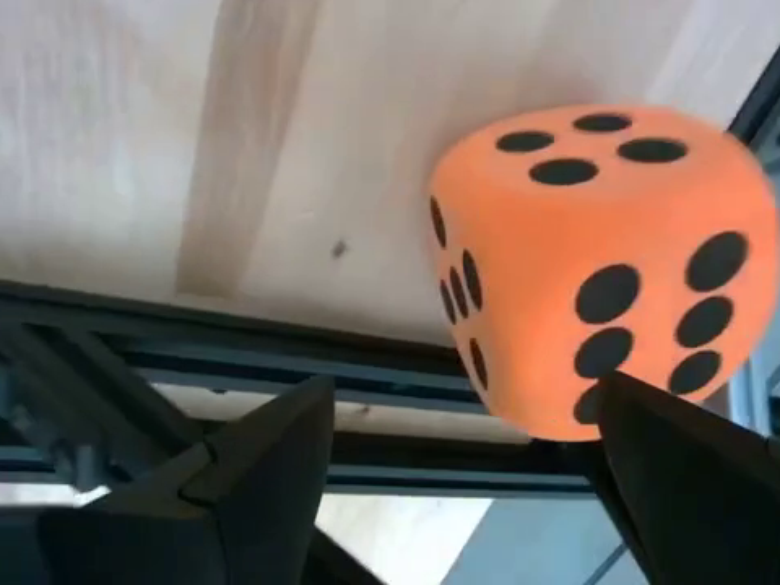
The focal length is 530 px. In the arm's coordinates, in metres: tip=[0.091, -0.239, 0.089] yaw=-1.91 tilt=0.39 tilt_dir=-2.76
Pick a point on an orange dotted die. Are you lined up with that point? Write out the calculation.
Orange dotted die: pixel (608, 229)
Spot straight below the gripper: (379, 206)
Error right in the picture ≈ 0.040 m
Error up in the picture ≈ 0.022 m, ignoring height (the point only appears below the landing spot because of the viewpoint)
Picture right, in the arm's axes = (cos(yaw), sin(yaw)) = (cos(-1.91), sin(-1.91)) = (-0.333, -0.943)
Picture up, in the arm's axes = (-sin(yaw), cos(yaw)) = (0.943, -0.333)
Move = error right * picture right + error up * picture up = 0.040 * (-0.333, -0.943) + 0.022 * (0.943, -0.333) = (0.007, -0.045) m
Goal = tip + move = (0.091, -0.239) + (0.007, -0.045) = (0.098, -0.284) m
Length of the move = sqrt(0.007^2 + (-0.045)^2) = 0.046 m
Lined up (within 0.02 m)? 0.046 >= 0.02, so no
